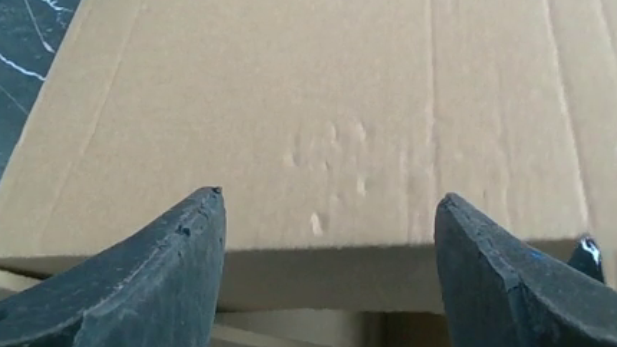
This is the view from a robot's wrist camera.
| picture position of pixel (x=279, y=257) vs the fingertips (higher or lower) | lower |
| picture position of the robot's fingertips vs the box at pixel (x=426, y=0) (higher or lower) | lower |
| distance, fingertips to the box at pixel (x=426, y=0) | 3.8 inches |
